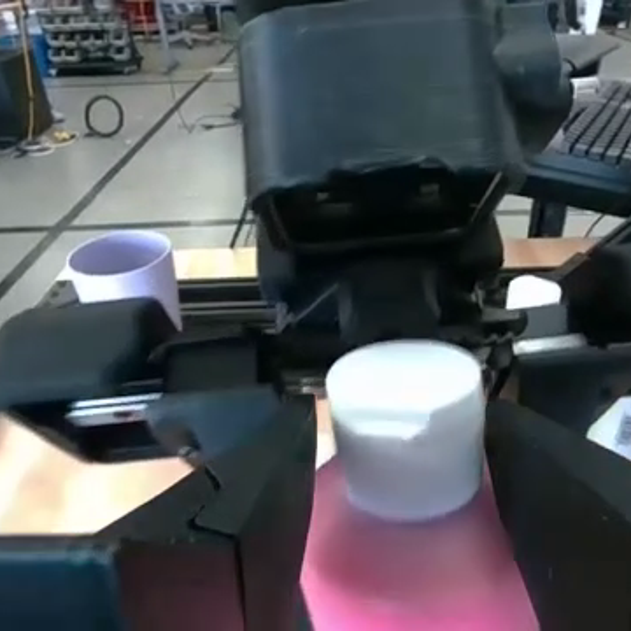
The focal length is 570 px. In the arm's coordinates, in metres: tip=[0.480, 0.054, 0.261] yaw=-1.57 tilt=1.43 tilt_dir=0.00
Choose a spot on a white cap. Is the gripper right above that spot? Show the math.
White cap: at (405, 395)
Going straight down, the gripper lands at: (402, 419)
Error right in the image ≈ 0.000 m
Error up in the image ≈ -0.012 m, ignoring height (the point only appears above the landing spot because of the viewpoint)
Image right, in the arm's axes = (cos(yaw), sin(yaw)) = (cos(-1.57), sin(-1.57)) = (0.001, -1.000)
Image up, in the arm's axes = (-sin(yaw), cos(yaw)) = (1.000, 0.001)
Move = error right × image right + error up × image up = 0.000 × (0.001, -1.000) + (-0.012) × (1.000, 0.001) = (-0.012, 0.000) m
Target = tip + move = (0.480, 0.054) + (-0.012, 0.000) = (0.468, 0.054) m
Distance to move = √((-0.012)² + 0.000²) = 0.012 m
Lined up (within 0.02 m)? 0.012 < 0.02, so yes
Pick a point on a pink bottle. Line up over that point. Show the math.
Pink bottle: at (409, 568)
Going straight down, the gripper lands at: (402, 419)
Error right in the image ≈ -0.001 m
Error up in the image ≈ -0.023 m
Image right, in the arm's axes = (cos(yaw), sin(yaw)) = (cos(-1.57), sin(-1.57)) = (0.001, -1.000)
Image up, in the arm's axes = (-sin(yaw), cos(yaw)) = (1.000, 0.001)
Move = error right × image right + error up × image up = -0.001 × (0.001, -1.000) + (-0.023) × (1.000, 0.001) = (-0.023, 0.001) m
Target = tip + move = (0.480, 0.054) + (-0.023, 0.001) = (0.457, 0.055) m
Distance to move = √((-0.023)² + 0.001²) = 0.023 m
Lined up before moving (within 0.02 m)? 0.023 ≥ 0.02, so no
